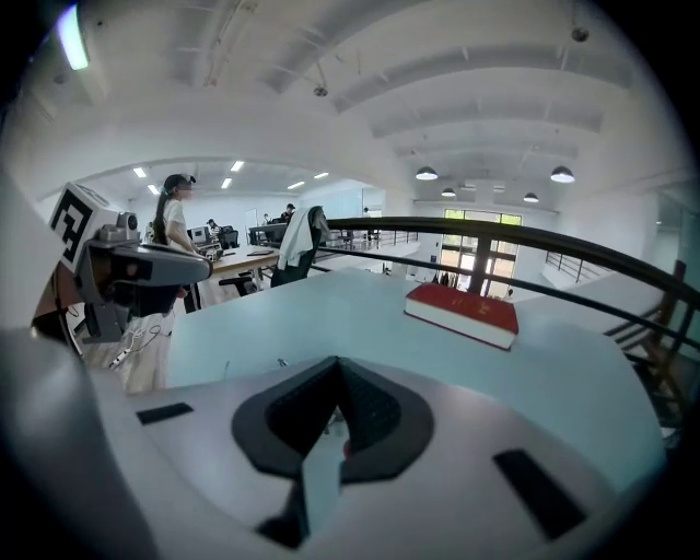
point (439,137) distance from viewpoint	3.3 m
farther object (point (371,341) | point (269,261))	Point (269,261)
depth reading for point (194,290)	1.3 m
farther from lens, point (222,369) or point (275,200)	Point (275,200)
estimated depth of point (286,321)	0.4 m
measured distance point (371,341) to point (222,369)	0.3 m
